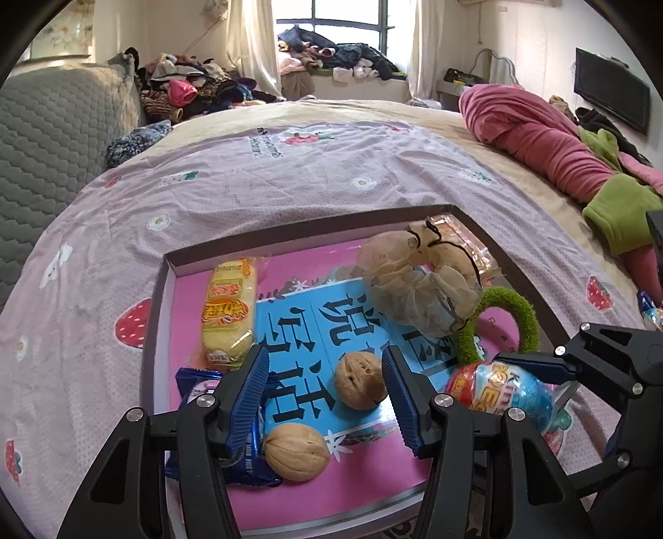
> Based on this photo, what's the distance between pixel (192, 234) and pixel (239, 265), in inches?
4.5 in
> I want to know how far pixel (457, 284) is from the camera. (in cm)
14.6 cm
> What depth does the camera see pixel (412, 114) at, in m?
0.889 m
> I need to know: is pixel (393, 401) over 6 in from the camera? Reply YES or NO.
NO
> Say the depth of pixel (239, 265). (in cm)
18.7 cm
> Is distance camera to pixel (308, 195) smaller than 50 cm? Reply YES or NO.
YES
